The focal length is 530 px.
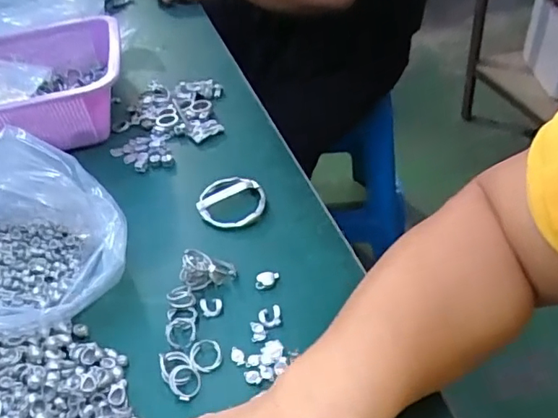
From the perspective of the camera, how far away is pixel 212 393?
0.33 m

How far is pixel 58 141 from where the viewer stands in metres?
0.56

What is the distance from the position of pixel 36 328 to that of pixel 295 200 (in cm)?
23.3

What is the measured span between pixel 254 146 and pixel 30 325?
0.887 ft

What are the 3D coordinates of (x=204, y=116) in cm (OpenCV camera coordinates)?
(-8.3, -10.2, 58.2)

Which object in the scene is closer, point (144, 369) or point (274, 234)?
point (144, 369)

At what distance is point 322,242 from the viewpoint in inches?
16.76

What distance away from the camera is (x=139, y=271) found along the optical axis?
42.4 centimetres

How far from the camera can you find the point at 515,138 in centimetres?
156.6

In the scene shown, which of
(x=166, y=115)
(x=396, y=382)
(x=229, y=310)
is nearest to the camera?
(x=396, y=382)

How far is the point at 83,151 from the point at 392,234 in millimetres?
879

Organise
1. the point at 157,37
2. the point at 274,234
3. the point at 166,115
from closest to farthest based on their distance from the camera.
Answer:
the point at 274,234 → the point at 166,115 → the point at 157,37

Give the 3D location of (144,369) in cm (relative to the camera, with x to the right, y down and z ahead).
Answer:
(-9.1, 10.8, 35.4)

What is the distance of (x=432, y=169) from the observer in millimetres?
1490

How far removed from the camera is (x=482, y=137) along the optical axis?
155.5 centimetres

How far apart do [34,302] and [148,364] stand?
0.10m

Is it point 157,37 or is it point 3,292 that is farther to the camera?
point 157,37

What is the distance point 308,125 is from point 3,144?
1.878 feet

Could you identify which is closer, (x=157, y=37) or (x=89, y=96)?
(x=89, y=96)

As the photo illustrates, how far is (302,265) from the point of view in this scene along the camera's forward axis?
0.41 metres

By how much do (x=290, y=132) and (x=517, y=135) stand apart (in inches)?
37.17

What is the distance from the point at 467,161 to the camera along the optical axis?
1.53 m

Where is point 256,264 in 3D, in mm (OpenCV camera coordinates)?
(-18, 43, 410)
